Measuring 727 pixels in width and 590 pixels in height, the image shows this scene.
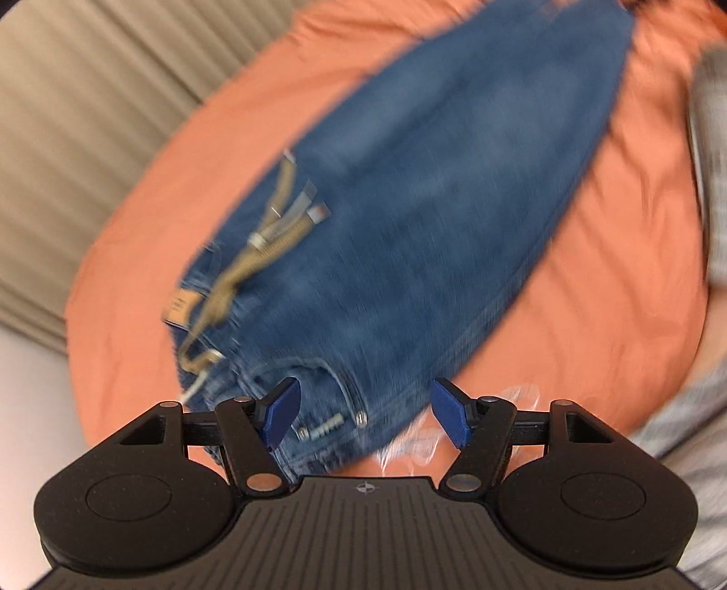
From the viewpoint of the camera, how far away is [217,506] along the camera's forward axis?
0.052 metres

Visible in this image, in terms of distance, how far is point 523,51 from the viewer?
358 mm

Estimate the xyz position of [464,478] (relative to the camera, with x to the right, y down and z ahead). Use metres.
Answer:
(0.022, 0.036, 0.062)

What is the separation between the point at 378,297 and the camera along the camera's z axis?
0.296m

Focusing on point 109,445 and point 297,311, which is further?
point 297,311

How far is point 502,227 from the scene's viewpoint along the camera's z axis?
0.280 metres

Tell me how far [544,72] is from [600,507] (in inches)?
19.64

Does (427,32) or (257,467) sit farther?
(427,32)

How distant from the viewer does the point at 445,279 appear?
0.926 feet

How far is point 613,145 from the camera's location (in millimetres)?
251

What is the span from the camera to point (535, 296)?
25.3cm

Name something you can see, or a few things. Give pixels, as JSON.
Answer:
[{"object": "tan drawstring", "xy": [255, 268]}, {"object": "pants", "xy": [409, 218]}, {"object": "small tag", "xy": [328, 425]}]

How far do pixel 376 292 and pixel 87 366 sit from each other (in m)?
0.623

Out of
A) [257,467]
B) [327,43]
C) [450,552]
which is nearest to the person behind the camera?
[450,552]

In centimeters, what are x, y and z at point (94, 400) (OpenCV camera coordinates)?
(-48.6, 17.4, 47.5)

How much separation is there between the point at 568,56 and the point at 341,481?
0.567 meters

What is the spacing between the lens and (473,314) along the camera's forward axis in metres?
0.266

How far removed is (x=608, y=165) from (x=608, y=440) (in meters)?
0.311
